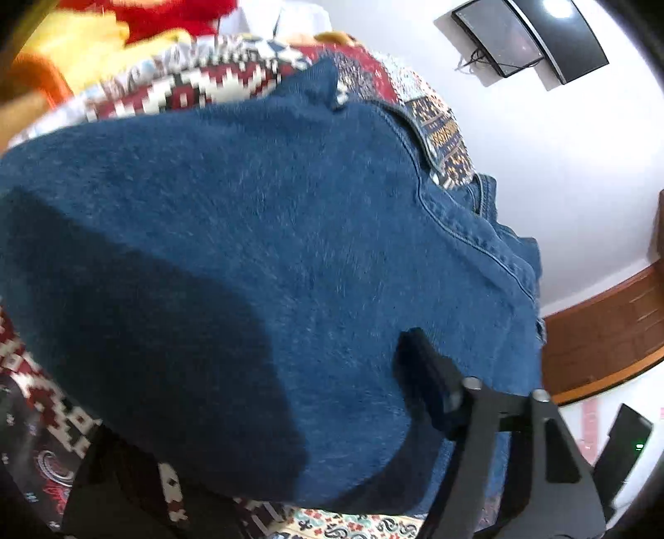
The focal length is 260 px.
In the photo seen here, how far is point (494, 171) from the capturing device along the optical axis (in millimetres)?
1173

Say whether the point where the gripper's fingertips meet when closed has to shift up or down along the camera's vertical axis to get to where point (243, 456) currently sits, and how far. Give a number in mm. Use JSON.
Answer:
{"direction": "down", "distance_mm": 21}

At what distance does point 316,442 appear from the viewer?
72 millimetres

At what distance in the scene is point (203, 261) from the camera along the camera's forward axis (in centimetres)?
6.8

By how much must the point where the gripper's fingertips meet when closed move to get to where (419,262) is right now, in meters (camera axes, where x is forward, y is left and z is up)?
(0.003, -0.048, 0.038)

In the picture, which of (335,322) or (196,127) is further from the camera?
(335,322)

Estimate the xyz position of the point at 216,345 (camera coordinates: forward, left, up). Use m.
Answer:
(0.064, 0.033, -0.022)

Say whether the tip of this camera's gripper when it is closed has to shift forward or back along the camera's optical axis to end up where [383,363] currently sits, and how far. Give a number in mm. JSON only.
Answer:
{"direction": "back", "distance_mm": 30}

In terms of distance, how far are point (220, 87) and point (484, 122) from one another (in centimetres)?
142.3

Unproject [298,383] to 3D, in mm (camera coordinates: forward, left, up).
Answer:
(78, 12, -38)

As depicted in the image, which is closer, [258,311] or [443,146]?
[258,311]

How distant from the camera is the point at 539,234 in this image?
1.306 meters

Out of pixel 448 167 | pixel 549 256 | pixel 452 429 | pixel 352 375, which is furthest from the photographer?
pixel 549 256

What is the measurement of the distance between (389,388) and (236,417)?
64 mm

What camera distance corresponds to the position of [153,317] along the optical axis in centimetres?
5.3

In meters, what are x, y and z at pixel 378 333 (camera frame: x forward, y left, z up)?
(0.105, -0.019, -0.028)

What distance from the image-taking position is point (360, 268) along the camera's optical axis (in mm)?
108

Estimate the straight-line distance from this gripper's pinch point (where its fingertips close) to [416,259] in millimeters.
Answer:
60

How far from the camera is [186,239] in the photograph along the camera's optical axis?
2.55 inches

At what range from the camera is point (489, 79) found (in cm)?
82.3

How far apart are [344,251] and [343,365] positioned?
0.046 metres

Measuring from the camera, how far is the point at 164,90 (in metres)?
0.060

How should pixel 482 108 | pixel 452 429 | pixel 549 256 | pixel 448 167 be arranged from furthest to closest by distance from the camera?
pixel 549 256, pixel 482 108, pixel 448 167, pixel 452 429

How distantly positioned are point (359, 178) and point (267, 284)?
6.7 cm

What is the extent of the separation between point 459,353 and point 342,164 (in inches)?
4.79

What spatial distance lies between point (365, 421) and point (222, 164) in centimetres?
10.6

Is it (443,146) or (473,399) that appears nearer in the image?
(473,399)
